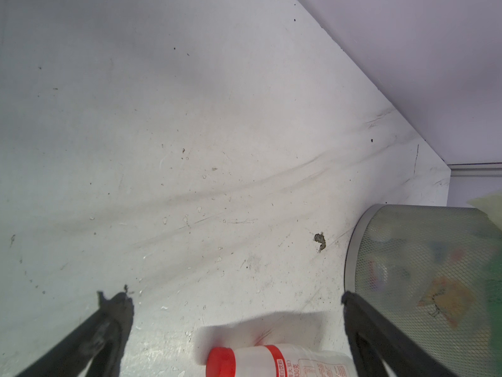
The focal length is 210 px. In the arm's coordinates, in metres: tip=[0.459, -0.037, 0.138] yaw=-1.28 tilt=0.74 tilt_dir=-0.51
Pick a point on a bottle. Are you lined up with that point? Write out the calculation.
Bottle: at (281, 360)
Going straight down, the gripper lands at: (170, 246)
Offset right in the image: about 0.104 m
Offset up in the image: about -0.119 m
Image right, in the arm's axes = (cos(yaw), sin(yaw)) = (cos(-1.28), sin(-1.28)) = (0.287, -0.958)
Image up, in the arm's axes = (-sin(yaw), cos(yaw)) = (0.958, 0.287)
Move = offset right * image right + offset up * image up = 0.104 * (0.287, -0.958) + (-0.119) * (0.958, 0.287) = (-0.084, -0.134) m
Target = tip + move = (0.459, -0.037) + (-0.084, -0.134) = (0.375, -0.171) m
Length of the move = sqrt((-0.084)^2 + (-0.134)^2) = 0.158 m
Lined up (within 0.02 m)? 0.158 >= 0.02, so no
